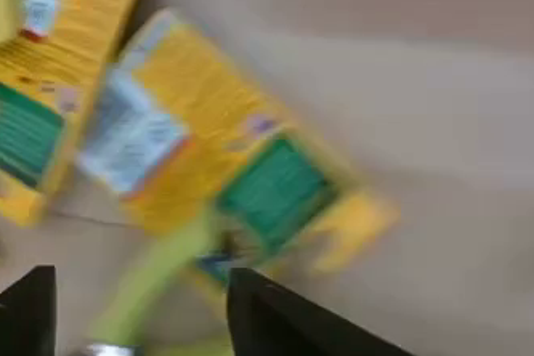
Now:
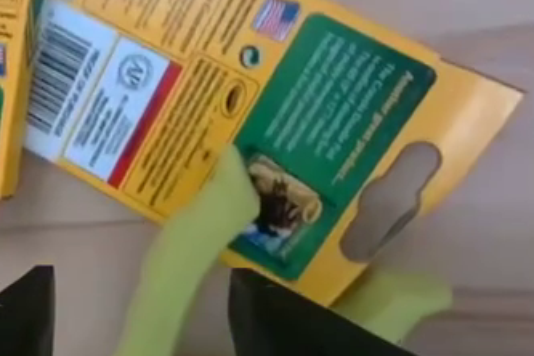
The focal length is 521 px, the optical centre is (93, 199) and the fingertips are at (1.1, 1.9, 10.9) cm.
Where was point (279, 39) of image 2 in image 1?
[257, 139]
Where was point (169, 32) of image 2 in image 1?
[188, 114]
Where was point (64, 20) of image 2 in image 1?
[121, 85]
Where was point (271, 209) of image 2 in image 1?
[230, 246]
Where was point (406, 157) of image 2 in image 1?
[317, 236]
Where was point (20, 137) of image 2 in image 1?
[73, 154]
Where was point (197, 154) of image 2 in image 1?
[188, 197]
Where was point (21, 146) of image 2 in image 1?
[71, 160]
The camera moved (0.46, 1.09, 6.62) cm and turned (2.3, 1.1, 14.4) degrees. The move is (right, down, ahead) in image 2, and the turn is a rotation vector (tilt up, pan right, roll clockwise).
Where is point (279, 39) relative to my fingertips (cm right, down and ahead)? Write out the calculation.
Match in image 1: (257, 139)
Lens distortion: small
Without the rotation = (257, 139) rotated by (-2.3, -1.1, -14.4) degrees = (228, 123)
Parallax in y = 123 - 39 = 84 px
Pixels from centre = 123 - 199 = -76 px
Depth = (focal length * move down - pixels from centre * move ahead) / parallax = (521 * 1.09 - (-76) * 6.62) / 84 = (567.89 - (-503.12)) / 84 = 1071.01 / 84 = 12.8 cm
Right of the camera = (x - centre x) * depth / focal length = (279 - 93) * 12.8 / 521 = 4.6 cm
Down from the camera = (y - centre y) * depth / focal length = (39 - 199) * 12.8 / 521 = -3.9 cm
Offset = (right, down, depth) - fingertips = (4.6, -3.9, 12.8) - (1.1, 1.9, 10.9) = (3.5, -5.8, 1.9) cm
Between the fingers? no
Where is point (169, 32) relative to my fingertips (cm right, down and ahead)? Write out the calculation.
Match in image 1: (188, 114)
Lens distortion: small
Without the rotation = (188, 114) rotated by (-2.3, -1.1, -14.4) degrees = (156, 116)
Parallax in y = 116 - 32 = 84 px
Pixels from centre = 116 - 199 = -83 px
Depth = (focal length * move down - pixels from centre * move ahead) / parallax = (521 * 1.09 - (-83) * 6.62) / 84 = (567.89 - (-549.46)) / 84 = 1117.35 / 84 = 13.3 cm
Right of the camera = (x - centre x) * depth / focal length = (169 - 93) * 13.3 / 521 = 1.9 cm
Down from the camera = (y - centre y) * depth / focal length = (32 - 199) * 13.3 / 521 = -4.3 cm
Offset = (right, down, depth) - fingertips = (1.9, -4.3, 13.3) - (1.1, 1.9, 10.9) = (0.8, -6.2, 2.4) cm
Between the fingers? no
